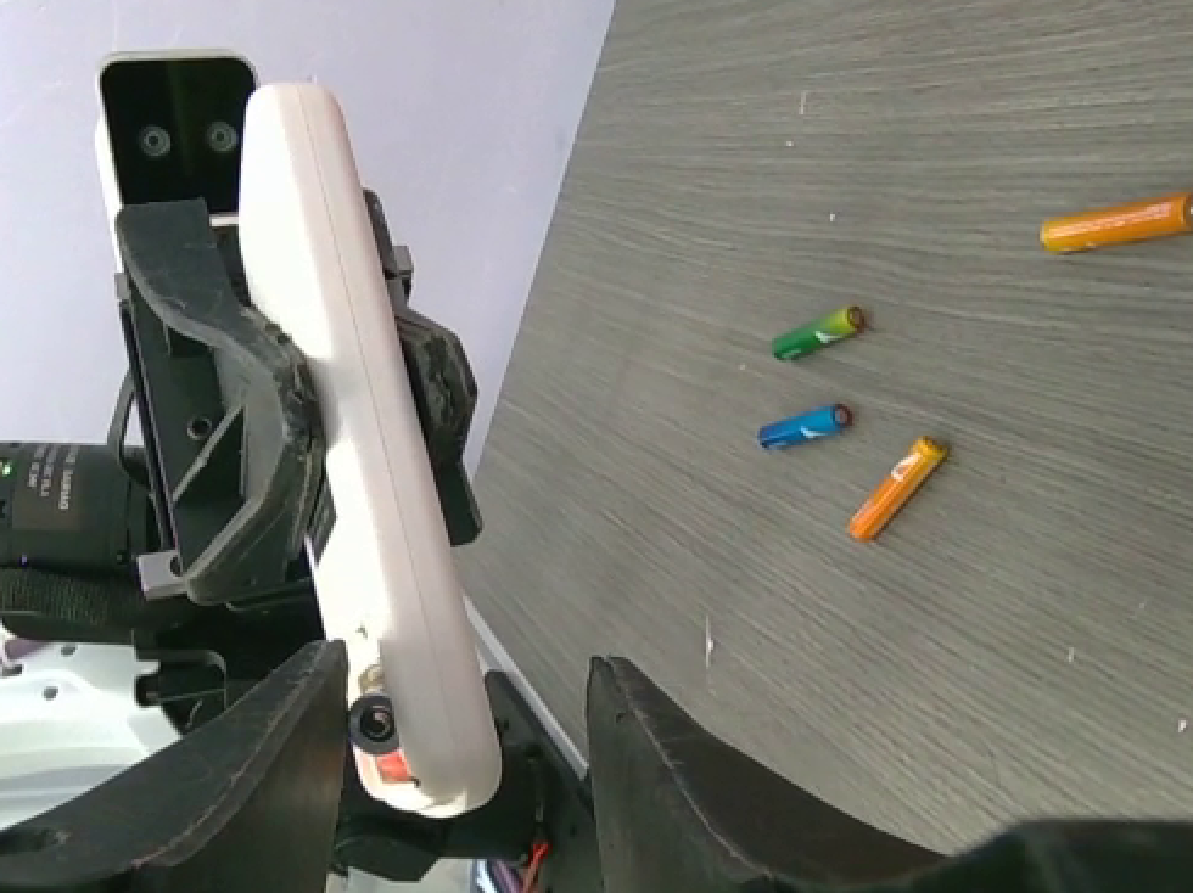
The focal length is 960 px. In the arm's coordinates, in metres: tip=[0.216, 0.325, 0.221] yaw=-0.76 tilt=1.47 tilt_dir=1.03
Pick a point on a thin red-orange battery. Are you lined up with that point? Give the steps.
Thin red-orange battery: pixel (1179, 212)
Where the gripper would land if lowered vertically: (465, 667)
Error right in the image ≈ 0.038 m
Error up in the image ≈ 0.144 m
Image right, in the arm's axes = (cos(yaw), sin(yaw)) = (cos(-0.76), sin(-0.76)) = (0.725, -0.689)
Image up, in the arm's axes = (-sin(yaw), cos(yaw)) = (0.689, 0.725)
Move = error right × image right + error up × image up = 0.038 × (0.725, -0.689) + 0.144 × (0.689, 0.725) = (0.127, 0.078) m
Target = tip + move = (0.216, 0.325) + (0.127, 0.078) = (0.343, 0.403) m
Distance to move = √(0.127² + 0.078²) = 0.149 m
Lined up (within 0.02 m)? 0.149 ≥ 0.02, so no
